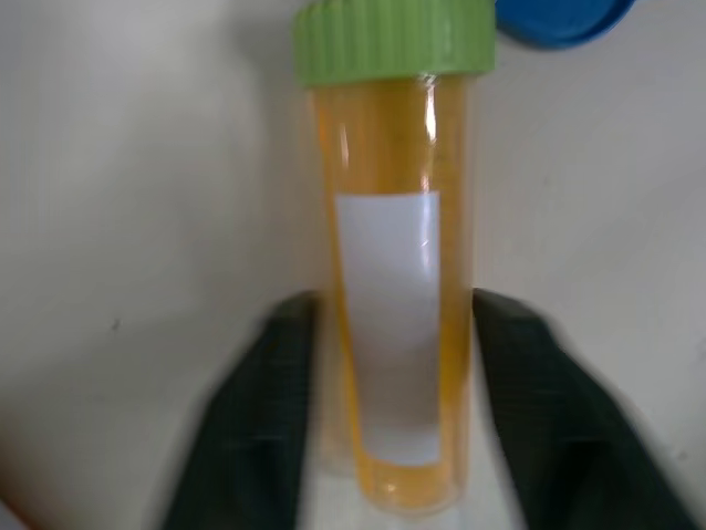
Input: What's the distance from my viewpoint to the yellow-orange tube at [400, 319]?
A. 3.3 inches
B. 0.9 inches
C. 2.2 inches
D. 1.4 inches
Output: A. 3.3 inches
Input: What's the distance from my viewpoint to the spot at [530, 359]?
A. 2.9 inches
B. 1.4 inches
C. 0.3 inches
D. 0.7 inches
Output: A. 2.9 inches
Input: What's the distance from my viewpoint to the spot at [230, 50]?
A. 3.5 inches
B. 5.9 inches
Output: A. 3.5 inches
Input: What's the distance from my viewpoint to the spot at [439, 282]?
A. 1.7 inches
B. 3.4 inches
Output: B. 3.4 inches
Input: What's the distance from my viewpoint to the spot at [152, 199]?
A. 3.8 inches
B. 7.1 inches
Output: A. 3.8 inches
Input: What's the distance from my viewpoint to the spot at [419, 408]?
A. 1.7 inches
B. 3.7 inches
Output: B. 3.7 inches
